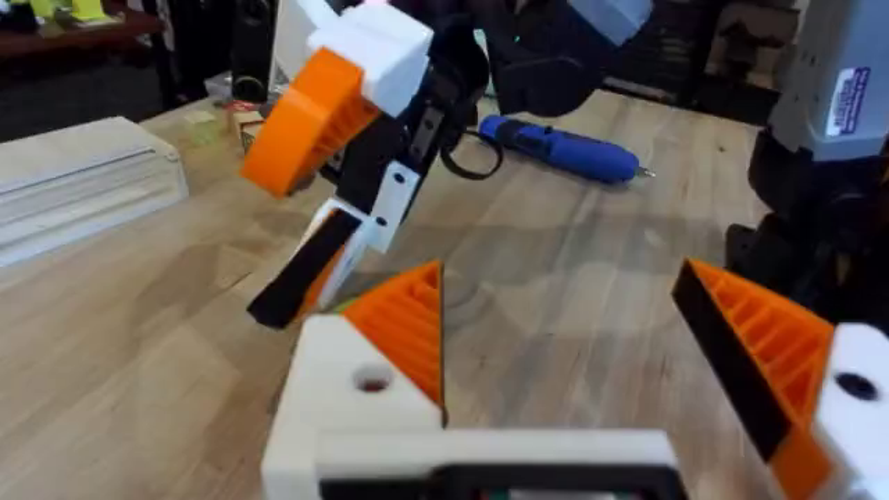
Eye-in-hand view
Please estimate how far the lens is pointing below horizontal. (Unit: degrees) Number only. 36
